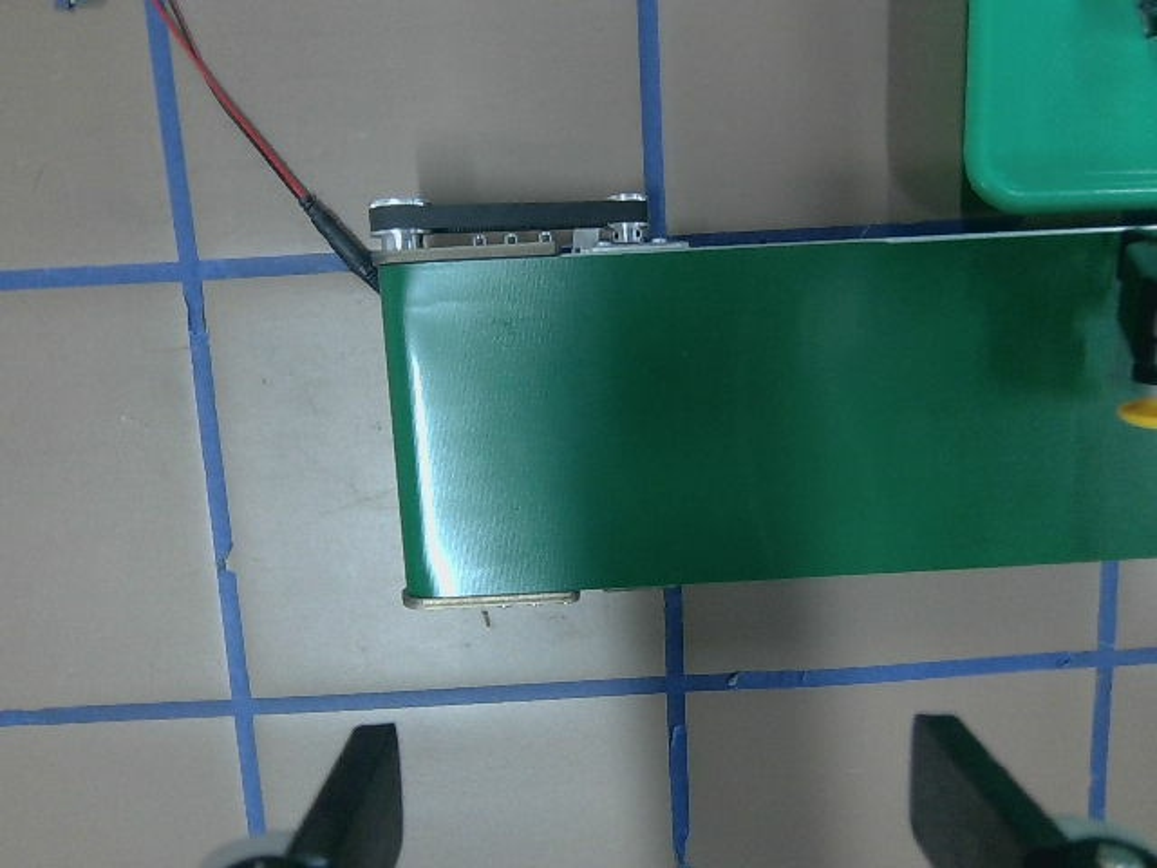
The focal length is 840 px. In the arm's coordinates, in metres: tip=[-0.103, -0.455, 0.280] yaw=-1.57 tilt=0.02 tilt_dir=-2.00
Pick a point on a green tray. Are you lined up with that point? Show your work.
Green tray: pixel (1062, 71)
Going straight down, the gripper lands at: (606, 508)
Error right in the picture ≈ 0.230 m
Error up in the picture ≈ 0.200 m
Picture right, in the arm's axes = (cos(yaw), sin(yaw)) = (cos(-1.57), sin(-1.57)) = (0.001, -1.000)
Picture up, in the arm's axes = (-sin(yaw), cos(yaw)) = (1.000, 0.001)
Move = error right * picture right + error up * picture up = 0.230 * (0.001, -1.000) + 0.200 * (1.000, 0.001) = (0.200, -0.230) m
New position = tip + move = (-0.103, -0.455) + (0.200, -0.230) = (0.097, -0.685) m
Distance to move = sqrt(0.200^2 + (-0.230)^2) = 0.305 m
Lined up (within 0.02 m)? 0.305 >= 0.02, so no
